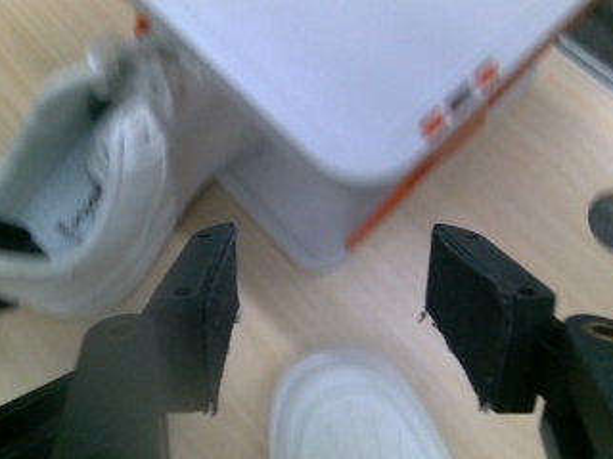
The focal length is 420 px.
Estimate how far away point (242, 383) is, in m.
0.270
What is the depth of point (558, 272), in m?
0.293
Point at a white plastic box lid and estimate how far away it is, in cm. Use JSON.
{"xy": [343, 67], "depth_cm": 13.6}
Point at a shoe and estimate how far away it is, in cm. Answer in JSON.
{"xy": [349, 414], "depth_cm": 21.2}
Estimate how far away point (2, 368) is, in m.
0.270
